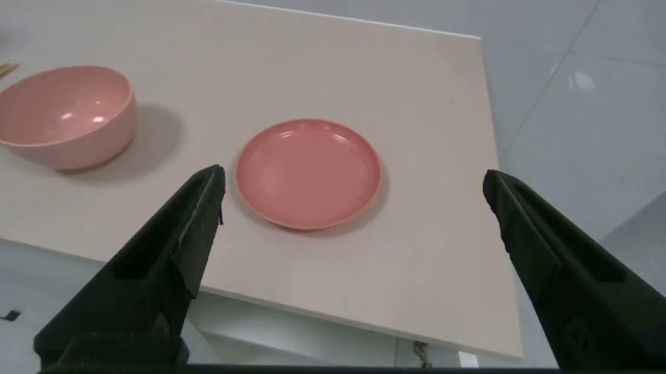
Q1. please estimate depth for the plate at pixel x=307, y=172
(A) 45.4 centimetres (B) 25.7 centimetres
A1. (A) 45.4 centimetres

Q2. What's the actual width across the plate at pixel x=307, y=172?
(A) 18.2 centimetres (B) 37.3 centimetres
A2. (A) 18.2 centimetres

